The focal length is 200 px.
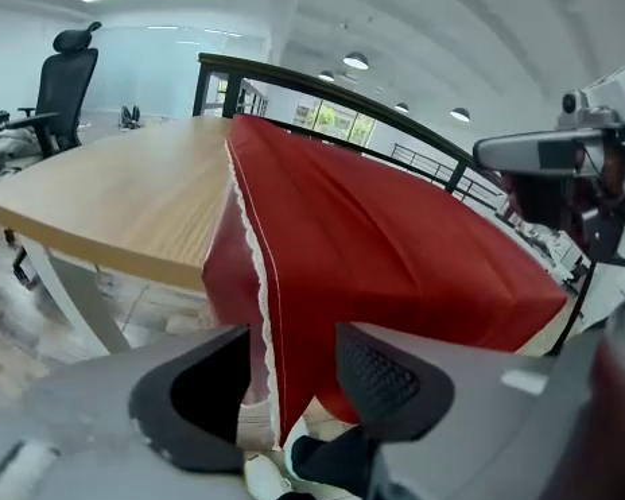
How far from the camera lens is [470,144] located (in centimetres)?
506.7

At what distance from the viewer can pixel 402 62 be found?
4.295 m

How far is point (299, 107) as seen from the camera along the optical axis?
21.694 feet

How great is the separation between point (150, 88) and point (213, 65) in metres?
5.512

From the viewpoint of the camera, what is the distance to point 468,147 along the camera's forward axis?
5.169 metres

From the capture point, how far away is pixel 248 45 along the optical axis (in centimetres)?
332.6

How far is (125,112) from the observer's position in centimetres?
229.6

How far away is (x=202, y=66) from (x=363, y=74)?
7278 millimetres

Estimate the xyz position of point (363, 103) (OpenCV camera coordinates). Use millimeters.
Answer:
(254, -675, 801)

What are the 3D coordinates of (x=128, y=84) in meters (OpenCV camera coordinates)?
(-4.622, -4.109, 2.895)

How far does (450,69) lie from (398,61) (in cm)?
153.8

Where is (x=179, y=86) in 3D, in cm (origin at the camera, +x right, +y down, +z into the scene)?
(-325.2, -401.2, 344.7)

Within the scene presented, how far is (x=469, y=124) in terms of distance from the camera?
4.945 metres

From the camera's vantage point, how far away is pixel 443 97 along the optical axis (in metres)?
5.182

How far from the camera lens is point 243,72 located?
0.633 meters
